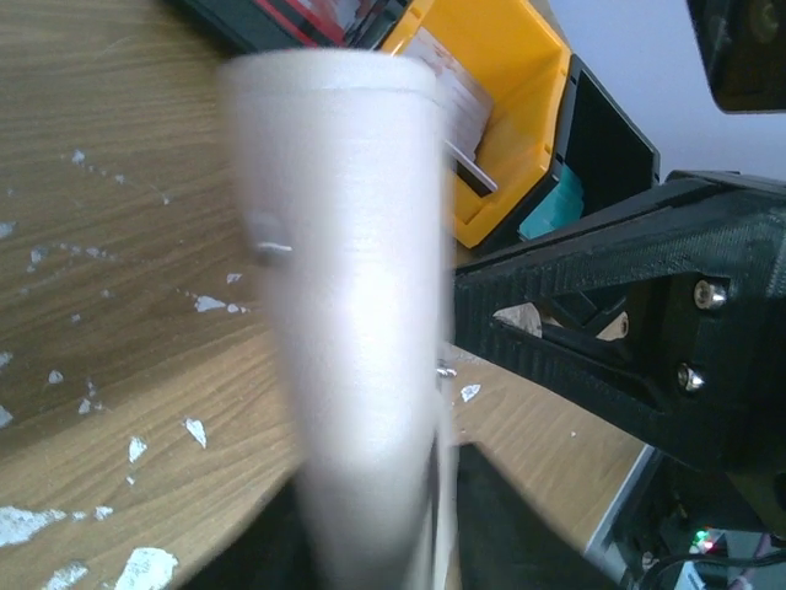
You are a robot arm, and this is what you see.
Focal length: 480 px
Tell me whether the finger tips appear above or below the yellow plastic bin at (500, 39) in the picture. In the picture, the finger tips are below the yellow plastic bin at (500, 39).
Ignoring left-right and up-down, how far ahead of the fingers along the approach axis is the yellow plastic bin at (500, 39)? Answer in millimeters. Looks like 344mm.
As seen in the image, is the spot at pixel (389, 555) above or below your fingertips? In the image, the spot at pixel (389, 555) is below the fingertips.
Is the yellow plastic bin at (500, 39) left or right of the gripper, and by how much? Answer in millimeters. I'd say 82mm right.
